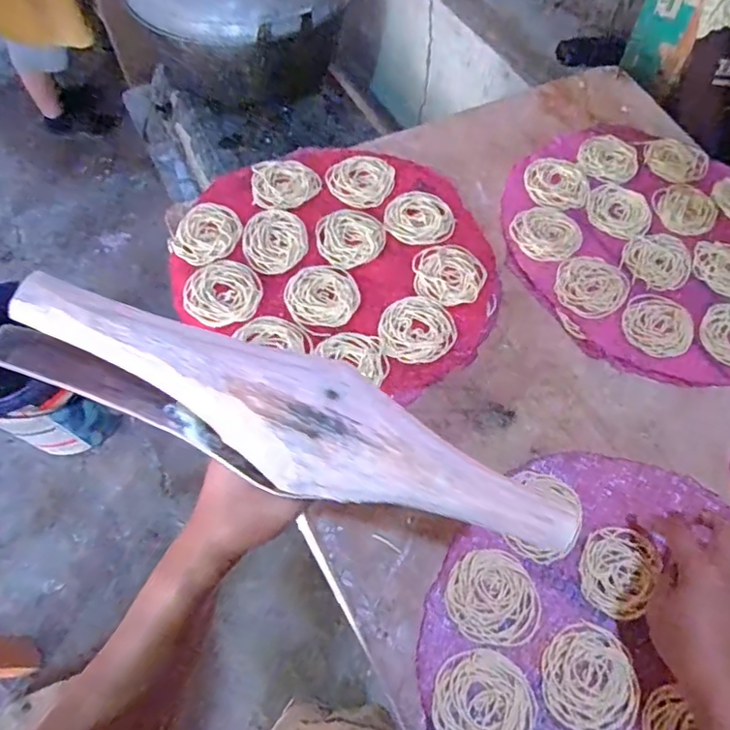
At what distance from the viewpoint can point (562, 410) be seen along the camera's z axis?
0.544 m

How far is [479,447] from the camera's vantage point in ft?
1.722

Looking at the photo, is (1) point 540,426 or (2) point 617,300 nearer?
(1) point 540,426

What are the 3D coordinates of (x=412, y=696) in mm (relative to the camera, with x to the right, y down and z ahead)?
(38, 256, 432)

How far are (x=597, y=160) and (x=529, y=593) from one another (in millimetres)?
514

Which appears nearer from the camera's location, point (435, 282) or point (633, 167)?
point (435, 282)

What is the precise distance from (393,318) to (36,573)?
4.308ft

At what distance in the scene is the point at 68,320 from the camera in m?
0.260

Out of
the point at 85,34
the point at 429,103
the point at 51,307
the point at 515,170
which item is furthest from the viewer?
the point at 85,34

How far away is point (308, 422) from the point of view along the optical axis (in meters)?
0.272

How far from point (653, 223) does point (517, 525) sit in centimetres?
49.5

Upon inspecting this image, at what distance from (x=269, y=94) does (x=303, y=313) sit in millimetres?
866

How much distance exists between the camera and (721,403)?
55.0 cm

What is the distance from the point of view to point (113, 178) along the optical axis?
2.350m

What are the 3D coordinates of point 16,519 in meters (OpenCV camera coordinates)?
(-0.854, 0.383, 1.436)

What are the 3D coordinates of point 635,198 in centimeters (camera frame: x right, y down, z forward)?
(32.0, -19.5, 65.2)

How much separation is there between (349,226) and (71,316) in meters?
0.410

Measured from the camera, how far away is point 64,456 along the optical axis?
1486mm

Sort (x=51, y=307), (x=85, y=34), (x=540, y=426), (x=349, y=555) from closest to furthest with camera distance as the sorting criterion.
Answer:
(x=51, y=307) < (x=349, y=555) < (x=540, y=426) < (x=85, y=34)

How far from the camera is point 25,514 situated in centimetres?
144.4

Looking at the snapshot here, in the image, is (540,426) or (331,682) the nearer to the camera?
(540,426)

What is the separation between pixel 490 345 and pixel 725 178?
1.271 ft

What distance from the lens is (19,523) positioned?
143.1 cm
